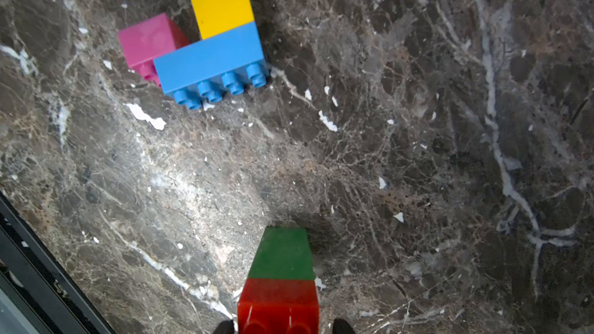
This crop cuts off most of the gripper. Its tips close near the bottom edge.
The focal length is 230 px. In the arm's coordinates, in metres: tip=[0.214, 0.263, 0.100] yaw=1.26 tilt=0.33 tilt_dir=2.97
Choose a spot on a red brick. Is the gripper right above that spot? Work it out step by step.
Red brick: at (278, 302)
Going straight down, the gripper lands at: (281, 332)
Offset right in the image ≈ -0.001 m
Offset up in the image ≈ 0.014 m
Image right, in the arm's axes = (cos(yaw), sin(yaw)) = (cos(1.26), sin(1.26)) = (0.306, 0.952)
Image up, in the arm's axes = (-sin(yaw), cos(yaw)) = (-0.952, 0.306)
Move = offset right × image right + offset up × image up = -0.001 × (0.306, 0.952) + 0.014 × (-0.952, 0.306) = (-0.014, 0.003) m
New position = tip + move = (0.214, 0.263) + (-0.014, 0.003) = (0.200, 0.266) m
Length of the move = √((-0.014)² + 0.003²) = 0.014 m
Lined up (within 0.02 m)? 0.014 < 0.02, so yes
